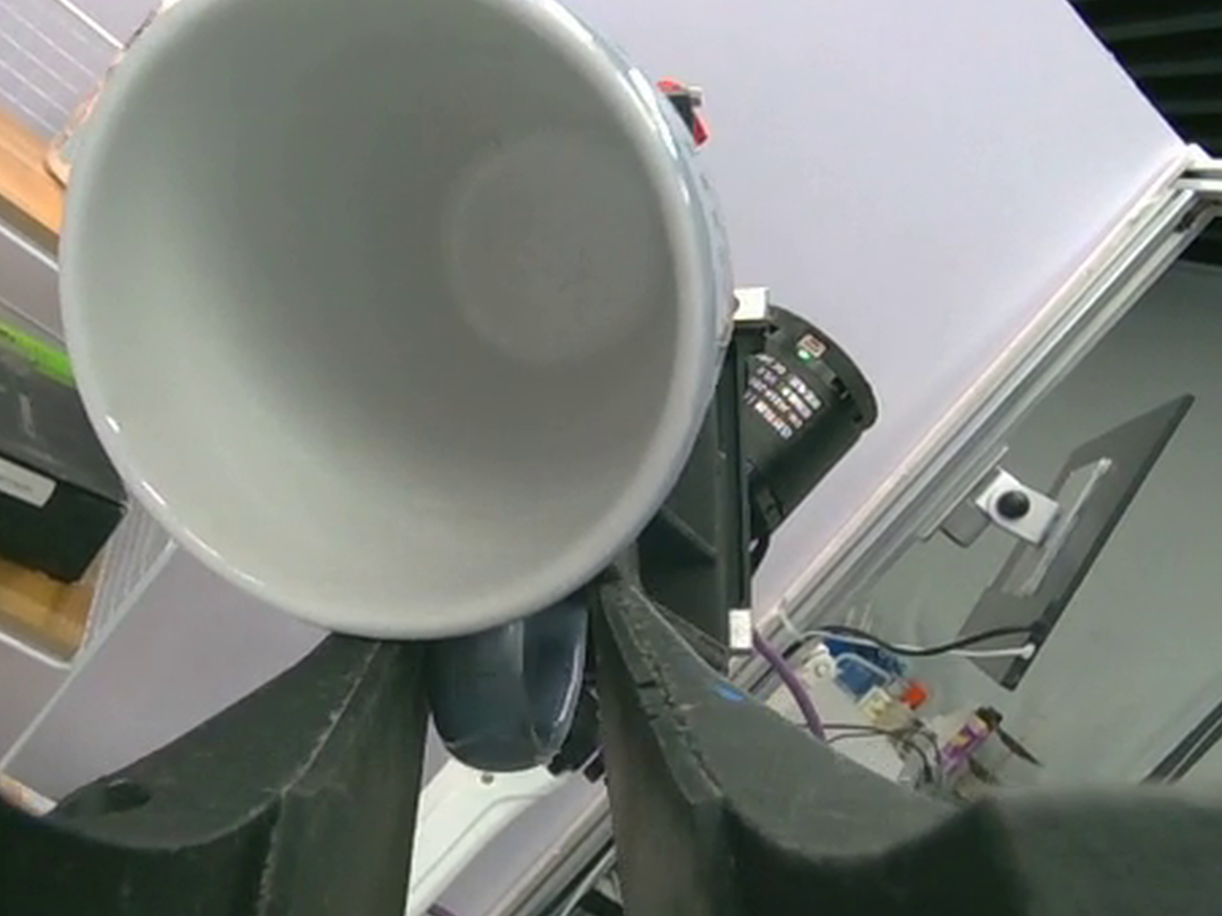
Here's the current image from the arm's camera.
(1) Would you say the white cup at (x=394, y=258) is wider than 4 centimetres?
Solution: yes
(2) i need the depth for the white cup at (x=394, y=258)
Report lengths in cm.
Solution: roughly 14.5 centimetres
